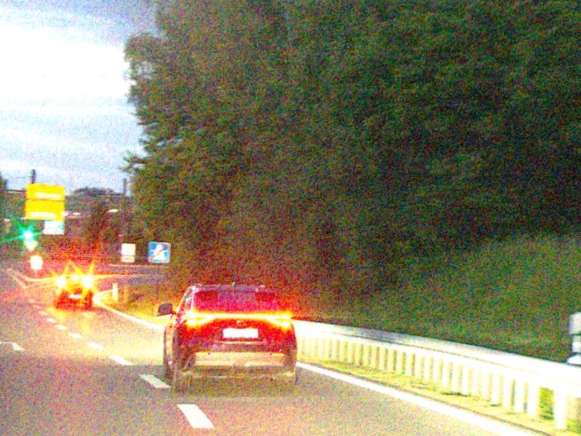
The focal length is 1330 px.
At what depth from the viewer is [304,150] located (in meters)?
39.6

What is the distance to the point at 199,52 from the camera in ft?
211

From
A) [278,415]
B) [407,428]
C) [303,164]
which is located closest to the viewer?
[407,428]

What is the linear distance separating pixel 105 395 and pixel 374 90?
16.4 meters

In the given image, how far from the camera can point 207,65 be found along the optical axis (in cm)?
6480

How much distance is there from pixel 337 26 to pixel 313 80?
5.14 m

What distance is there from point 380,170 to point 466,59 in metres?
3.65

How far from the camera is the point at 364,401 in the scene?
19136mm

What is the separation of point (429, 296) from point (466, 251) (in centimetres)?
381

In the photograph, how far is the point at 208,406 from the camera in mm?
18543

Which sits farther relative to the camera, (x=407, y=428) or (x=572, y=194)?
(x=572, y=194)

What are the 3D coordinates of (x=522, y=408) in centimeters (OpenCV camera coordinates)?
(300, 235, 1704)

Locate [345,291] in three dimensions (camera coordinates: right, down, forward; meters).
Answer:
(1.66, 2.09, 40.06)

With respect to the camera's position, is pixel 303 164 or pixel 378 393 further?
pixel 303 164

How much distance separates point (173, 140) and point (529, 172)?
112ft

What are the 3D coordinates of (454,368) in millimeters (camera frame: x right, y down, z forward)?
(2922, 2578, 23775)

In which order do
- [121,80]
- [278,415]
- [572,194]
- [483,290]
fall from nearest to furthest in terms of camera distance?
1. [278,415]
2. [483,290]
3. [572,194]
4. [121,80]

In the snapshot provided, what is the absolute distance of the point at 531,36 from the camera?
3237 cm

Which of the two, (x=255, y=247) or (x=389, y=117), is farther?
(x=255, y=247)

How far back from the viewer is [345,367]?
1069 inches

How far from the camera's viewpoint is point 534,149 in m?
35.7

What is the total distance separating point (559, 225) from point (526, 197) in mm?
2381

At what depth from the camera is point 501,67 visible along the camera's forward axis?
33113 millimetres
